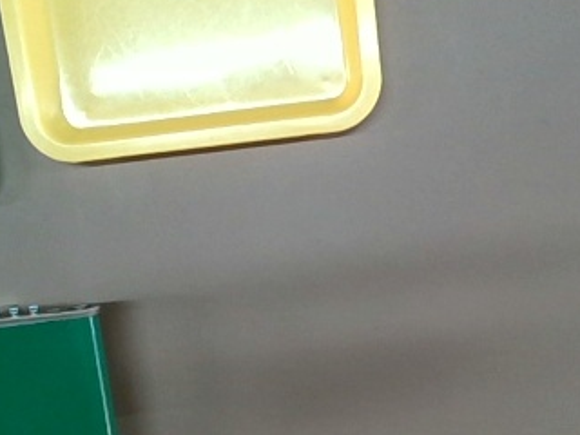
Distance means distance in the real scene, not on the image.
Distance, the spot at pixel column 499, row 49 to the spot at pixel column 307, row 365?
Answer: Around 285 millimetres.
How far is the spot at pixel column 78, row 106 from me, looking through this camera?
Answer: Around 546 millimetres.
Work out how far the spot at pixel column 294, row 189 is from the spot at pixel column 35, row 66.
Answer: Around 210 millimetres.
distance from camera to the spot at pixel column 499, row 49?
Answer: Around 531 millimetres.
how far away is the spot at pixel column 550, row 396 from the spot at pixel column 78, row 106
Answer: Around 437 millimetres.
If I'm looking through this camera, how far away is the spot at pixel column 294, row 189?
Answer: Around 545 millimetres.
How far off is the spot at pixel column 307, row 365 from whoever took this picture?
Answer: Around 558 millimetres.
